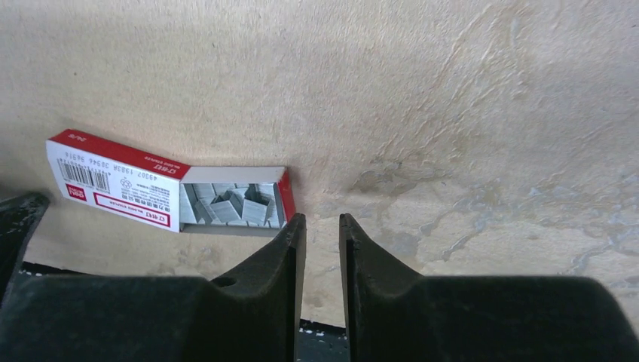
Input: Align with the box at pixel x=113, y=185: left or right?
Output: My answer: left.
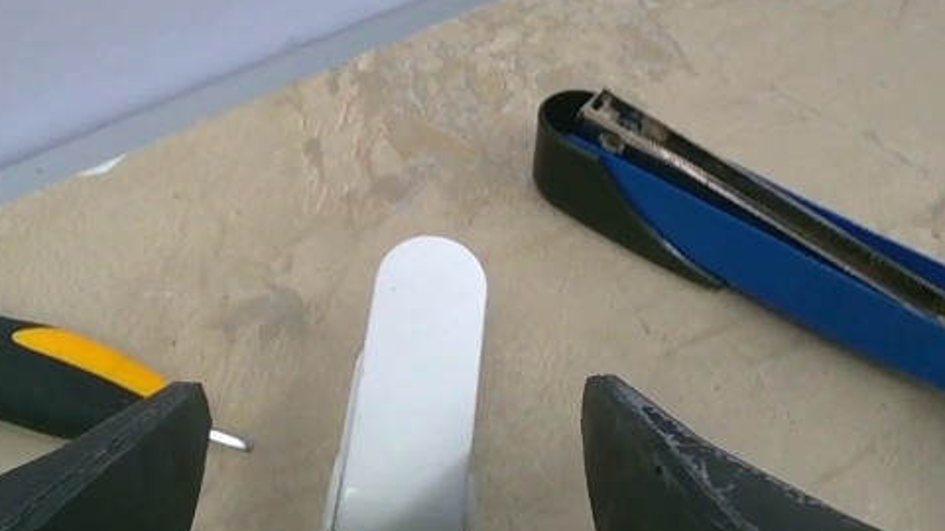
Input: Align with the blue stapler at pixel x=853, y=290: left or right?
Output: My answer: right.
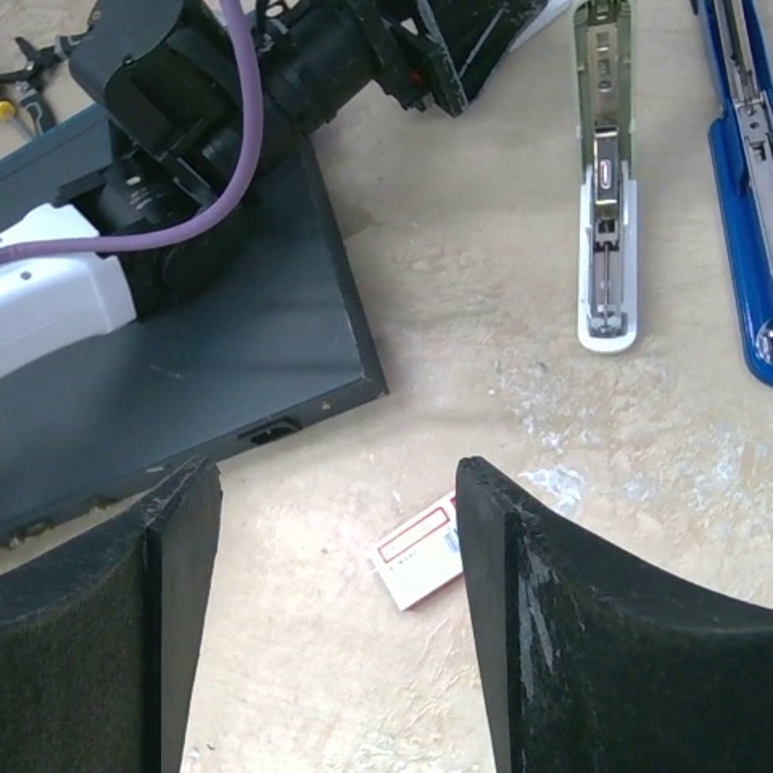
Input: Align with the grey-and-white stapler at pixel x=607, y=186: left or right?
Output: My answer: right.
